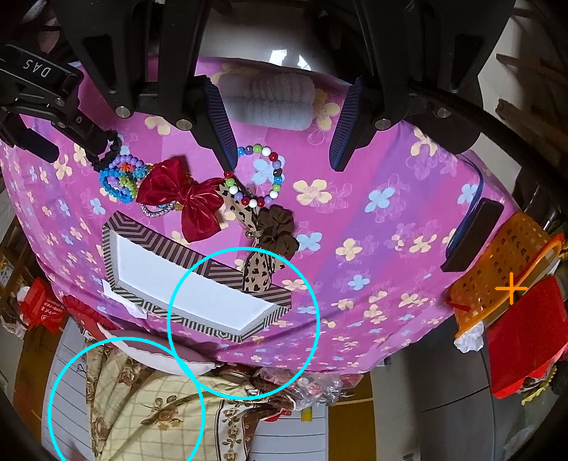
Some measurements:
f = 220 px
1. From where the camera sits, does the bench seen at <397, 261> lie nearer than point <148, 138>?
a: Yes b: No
b: No
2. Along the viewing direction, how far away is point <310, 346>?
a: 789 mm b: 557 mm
b: 557 mm
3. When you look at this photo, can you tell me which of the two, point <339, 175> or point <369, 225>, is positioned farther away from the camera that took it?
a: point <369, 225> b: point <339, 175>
a: point <369, 225>
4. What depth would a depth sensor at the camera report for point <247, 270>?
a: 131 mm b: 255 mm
b: 255 mm
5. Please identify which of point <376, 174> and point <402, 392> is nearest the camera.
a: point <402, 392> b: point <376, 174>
b: point <376, 174>
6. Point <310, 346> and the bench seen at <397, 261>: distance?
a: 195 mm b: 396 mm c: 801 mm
b: 396 mm
